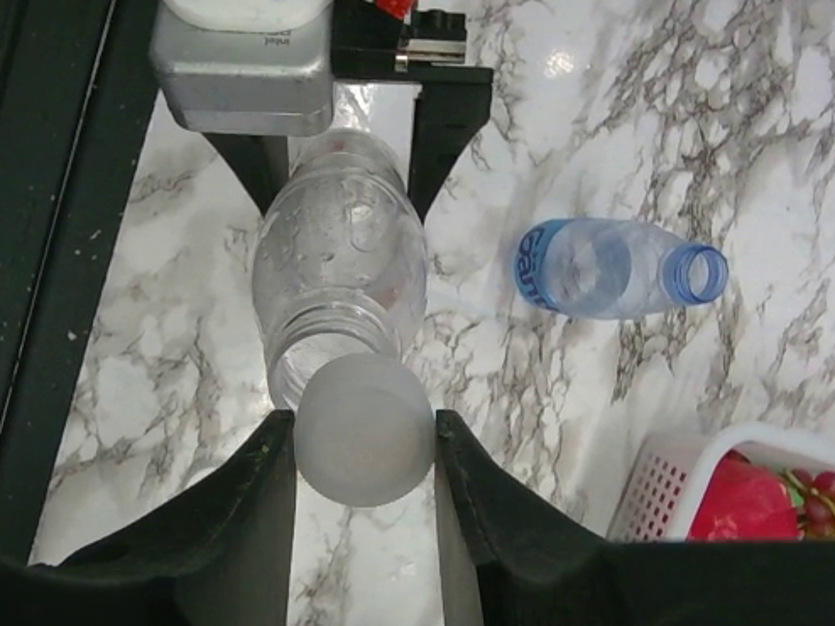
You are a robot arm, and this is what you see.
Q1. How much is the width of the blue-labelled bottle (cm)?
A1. About 5.6 cm

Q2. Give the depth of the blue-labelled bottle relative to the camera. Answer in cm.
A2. About 36.5 cm

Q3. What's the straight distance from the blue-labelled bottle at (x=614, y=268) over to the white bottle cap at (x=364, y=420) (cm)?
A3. About 26.3 cm

